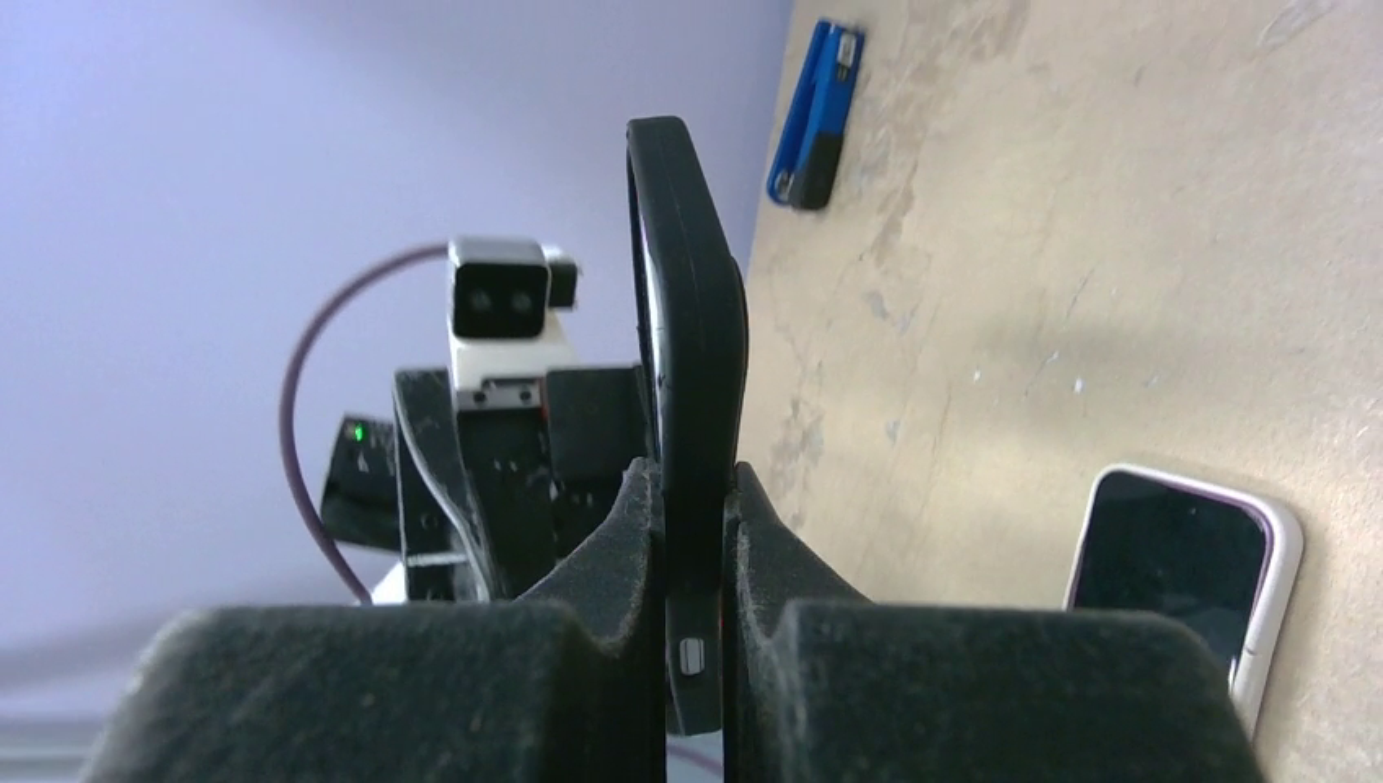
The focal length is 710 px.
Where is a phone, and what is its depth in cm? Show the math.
Position in the image: (1188, 553)
Edge pixels: (1074, 566), (1280, 622)
Span in pixels = √((1280 − 1074)² + (622 − 566)²) = 213 px
Actual span ≈ 7.4 cm
Depth = focal length × actual span ÷ span in pixels = 710 × 7.4 ÷ 213 = 24.7 cm
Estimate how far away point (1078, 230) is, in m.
0.328
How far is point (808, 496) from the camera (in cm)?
56.8
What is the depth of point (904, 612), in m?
0.034
